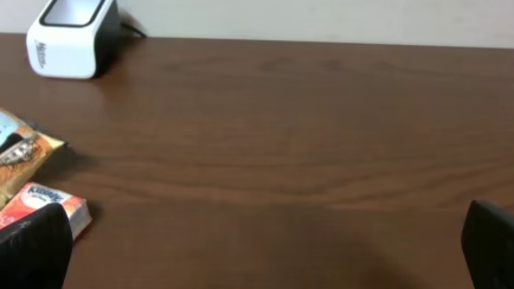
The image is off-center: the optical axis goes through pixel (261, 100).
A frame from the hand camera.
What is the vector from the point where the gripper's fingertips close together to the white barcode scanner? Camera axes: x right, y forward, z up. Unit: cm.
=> (-22.2, 35.7, 11.6)
